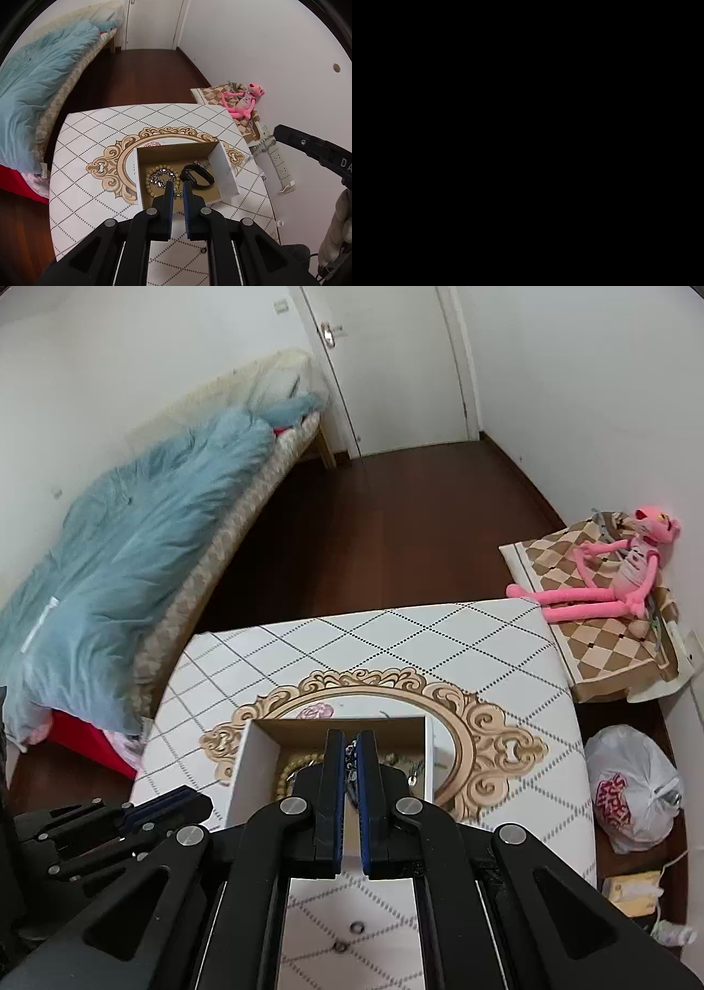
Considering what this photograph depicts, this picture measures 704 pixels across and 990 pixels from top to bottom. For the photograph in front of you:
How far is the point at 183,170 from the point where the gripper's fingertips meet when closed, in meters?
0.147

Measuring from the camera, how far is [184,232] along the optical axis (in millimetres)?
234

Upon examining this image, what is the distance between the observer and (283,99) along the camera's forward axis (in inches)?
21.27

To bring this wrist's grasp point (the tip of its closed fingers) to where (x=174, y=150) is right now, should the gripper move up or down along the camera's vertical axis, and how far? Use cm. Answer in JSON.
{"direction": "up", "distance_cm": 3.2}

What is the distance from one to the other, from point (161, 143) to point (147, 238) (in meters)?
0.282

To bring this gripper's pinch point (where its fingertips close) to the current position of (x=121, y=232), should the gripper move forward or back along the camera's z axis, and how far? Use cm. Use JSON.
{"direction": "back", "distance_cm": 6.7}

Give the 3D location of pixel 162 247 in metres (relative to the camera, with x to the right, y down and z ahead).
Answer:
(-0.027, 0.189, 0.211)

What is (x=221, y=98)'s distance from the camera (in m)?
0.849

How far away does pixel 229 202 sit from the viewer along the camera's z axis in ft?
0.930

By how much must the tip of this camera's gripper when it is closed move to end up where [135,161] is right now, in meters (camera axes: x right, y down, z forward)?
(-0.069, -0.015, 0.089)

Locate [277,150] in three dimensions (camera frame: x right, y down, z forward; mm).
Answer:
(595, 4, 640)

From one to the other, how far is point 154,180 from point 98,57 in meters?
2.163

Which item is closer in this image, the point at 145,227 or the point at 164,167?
the point at 145,227

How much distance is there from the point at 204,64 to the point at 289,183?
1384 millimetres

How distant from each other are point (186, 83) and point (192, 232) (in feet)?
4.807

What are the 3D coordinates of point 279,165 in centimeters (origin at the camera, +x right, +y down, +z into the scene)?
(60.9, 9.4, 62.6)

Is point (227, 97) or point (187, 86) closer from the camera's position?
point (227, 97)

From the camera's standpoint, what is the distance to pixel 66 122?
30.5 cm

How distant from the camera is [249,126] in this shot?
795 mm

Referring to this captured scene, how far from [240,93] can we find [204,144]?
0.713 meters

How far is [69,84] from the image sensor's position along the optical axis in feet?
1.419

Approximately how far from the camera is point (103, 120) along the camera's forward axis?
0.334 m

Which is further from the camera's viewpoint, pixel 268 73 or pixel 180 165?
pixel 268 73

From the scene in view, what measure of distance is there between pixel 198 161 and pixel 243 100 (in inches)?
25.82

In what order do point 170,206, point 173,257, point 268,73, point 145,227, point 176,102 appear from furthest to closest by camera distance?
point 176,102 > point 268,73 > point 173,257 > point 170,206 > point 145,227

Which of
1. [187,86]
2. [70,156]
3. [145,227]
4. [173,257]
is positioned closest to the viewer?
[145,227]

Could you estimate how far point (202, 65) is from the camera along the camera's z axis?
4.288 ft
